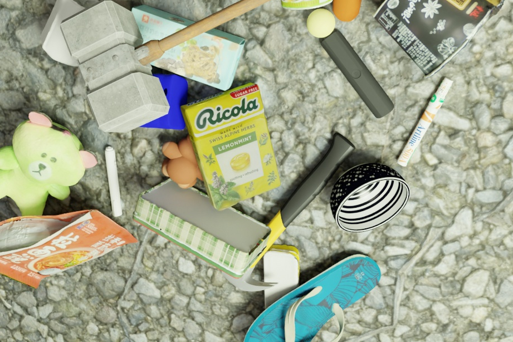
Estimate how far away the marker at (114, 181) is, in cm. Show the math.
Opposite edges: (109, 145), (117, 217)
Actual size parallel to the image plane ≈ 12.7 cm
Size in pixels = sqrt((117 - 109)^2 + (217 - 145)^2) = 72 px
Focal length ≈ 510 px
Depth = focal length * actual size / size in pixels = 510 * 12.7 / 72 = 90.0 cm
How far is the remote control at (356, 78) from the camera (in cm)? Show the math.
Opposite edges: (328, 35), (387, 114)
Actual size parallel to the image plane ≈ 14.5 cm
Size in pixels = sqrt((387 - 328)^2 + (114 - 35)^2) = 99 px
Depth = focal length * actual size / size in pixels = 510 * 14.5 / 99 = 74.7 cm
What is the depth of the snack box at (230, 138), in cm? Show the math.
Opposite edges: (219, 93), (251, 197)
Actual size parallel to the image plane ≈ 17.0 cm
Size in pixels = sqrt((251 - 219)^2 + (197 - 93)^2) = 109 px
Depth = focal length * actual size / size in pixels = 510 * 17.0 / 109 = 79.5 cm
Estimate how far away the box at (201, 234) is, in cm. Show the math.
Opposite edges: (141, 193), (258, 255)
Actual size parallel to the image plane ≈ 21.2 cm
Size in pixels = sqrt((258 - 141)^2 + (255 - 193)^2) = 132 px
Depth = focal length * actual size / size in pixels = 510 * 21.2 / 132 = 81.9 cm
